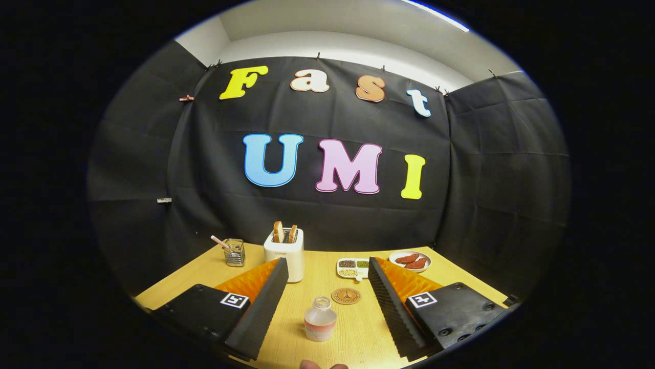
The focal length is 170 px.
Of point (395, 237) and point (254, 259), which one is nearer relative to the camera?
point (254, 259)

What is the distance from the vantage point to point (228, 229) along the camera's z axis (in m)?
0.757

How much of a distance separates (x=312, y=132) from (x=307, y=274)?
739mm

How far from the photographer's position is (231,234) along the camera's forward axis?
0.761m

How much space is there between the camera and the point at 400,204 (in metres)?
0.945

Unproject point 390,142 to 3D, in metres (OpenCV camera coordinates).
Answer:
(0.338, -0.323, 0.900)

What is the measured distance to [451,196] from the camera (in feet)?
3.289

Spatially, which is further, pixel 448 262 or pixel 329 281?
pixel 448 262

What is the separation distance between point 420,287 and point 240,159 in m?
0.876

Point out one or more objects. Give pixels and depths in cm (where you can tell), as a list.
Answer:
- white toaster (285, 253): 44.8 cm
- bottle (320, 320)
- round coaster (346, 295): 41.5 cm
- little glass holder (235, 252)

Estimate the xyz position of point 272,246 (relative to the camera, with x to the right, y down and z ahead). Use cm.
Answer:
(-17.8, 19.1, 45.5)

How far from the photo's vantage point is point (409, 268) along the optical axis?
1.881 feet

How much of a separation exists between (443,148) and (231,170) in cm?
136.8

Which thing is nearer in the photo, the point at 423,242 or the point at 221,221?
the point at 221,221

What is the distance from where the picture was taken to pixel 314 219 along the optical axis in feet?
2.749

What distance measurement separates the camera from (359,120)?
33.50 inches

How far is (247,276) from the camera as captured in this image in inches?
4.01

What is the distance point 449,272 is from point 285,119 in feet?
3.744
